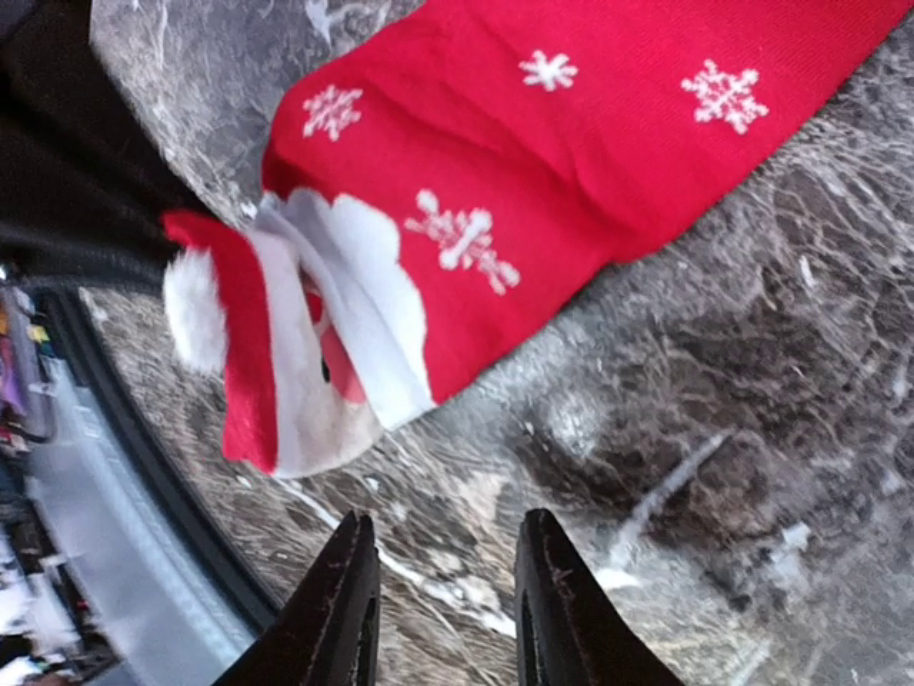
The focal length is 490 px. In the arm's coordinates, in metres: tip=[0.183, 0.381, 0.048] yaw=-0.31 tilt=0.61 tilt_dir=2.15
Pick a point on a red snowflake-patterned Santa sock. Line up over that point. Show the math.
Red snowflake-patterned Santa sock: pixel (496, 150)
Going straight down, the gripper lands at: (528, 437)
Error right in the picture: about -0.004 m
Error up in the picture: about 0.064 m
Picture right, in the arm's axes = (cos(yaw), sin(yaw)) = (cos(-0.31), sin(-0.31)) = (0.952, -0.305)
Picture up, in the arm's axes = (-sin(yaw), cos(yaw)) = (0.305, 0.952)
Move = error right * picture right + error up * picture up = -0.004 * (0.952, -0.305) + 0.064 * (0.305, 0.952) = (0.016, 0.062) m
Target = tip + move = (0.183, 0.381) + (0.016, 0.062) = (0.199, 0.443) m
Distance to move = sqrt(0.016^2 + 0.062^2) = 0.064 m
Lined up before moving (within 0.02 m)? 0.064 >= 0.02, so no
